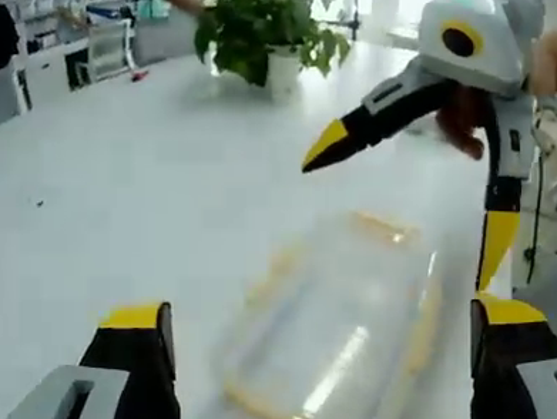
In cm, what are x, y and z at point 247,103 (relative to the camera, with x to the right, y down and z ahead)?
(-7.5, -23.6, 65.0)

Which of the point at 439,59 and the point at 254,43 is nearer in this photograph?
the point at 439,59

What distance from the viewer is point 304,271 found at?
293 mm

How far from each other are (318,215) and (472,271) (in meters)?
0.192

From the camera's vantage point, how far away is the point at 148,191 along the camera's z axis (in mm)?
386

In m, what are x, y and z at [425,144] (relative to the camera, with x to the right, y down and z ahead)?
(0.276, -0.118, 0.513)

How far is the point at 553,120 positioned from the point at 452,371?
191.13 inches

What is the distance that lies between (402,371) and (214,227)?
9.52 inches

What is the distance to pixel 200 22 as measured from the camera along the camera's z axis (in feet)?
1.882

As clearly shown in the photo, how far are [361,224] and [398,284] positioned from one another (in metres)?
0.094

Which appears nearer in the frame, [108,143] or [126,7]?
[108,143]

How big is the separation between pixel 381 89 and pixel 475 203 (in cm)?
27.3

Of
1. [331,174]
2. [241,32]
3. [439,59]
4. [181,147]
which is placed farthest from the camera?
[241,32]

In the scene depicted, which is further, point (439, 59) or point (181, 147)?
point (181, 147)

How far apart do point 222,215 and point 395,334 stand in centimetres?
22.7

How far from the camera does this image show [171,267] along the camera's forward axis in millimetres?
291

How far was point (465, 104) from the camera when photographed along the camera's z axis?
7.22 inches

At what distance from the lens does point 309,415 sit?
183 mm

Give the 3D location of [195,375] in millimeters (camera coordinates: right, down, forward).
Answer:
(-68, 131, 205)

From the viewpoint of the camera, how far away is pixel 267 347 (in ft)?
0.753

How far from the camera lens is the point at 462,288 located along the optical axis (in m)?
0.263

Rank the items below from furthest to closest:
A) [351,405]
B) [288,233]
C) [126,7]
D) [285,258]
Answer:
[126,7], [288,233], [285,258], [351,405]

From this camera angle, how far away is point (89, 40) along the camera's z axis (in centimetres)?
190.3
